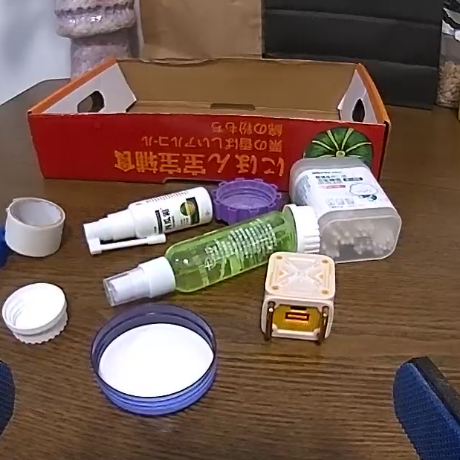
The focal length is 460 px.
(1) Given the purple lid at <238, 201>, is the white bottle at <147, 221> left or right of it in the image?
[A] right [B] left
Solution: [B]
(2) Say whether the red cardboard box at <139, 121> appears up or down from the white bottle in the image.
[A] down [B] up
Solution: [B]
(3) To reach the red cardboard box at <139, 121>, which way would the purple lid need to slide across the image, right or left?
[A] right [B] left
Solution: [B]
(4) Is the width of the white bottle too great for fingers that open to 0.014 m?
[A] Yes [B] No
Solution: [A]
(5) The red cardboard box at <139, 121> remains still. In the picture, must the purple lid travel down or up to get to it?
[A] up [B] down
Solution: [A]
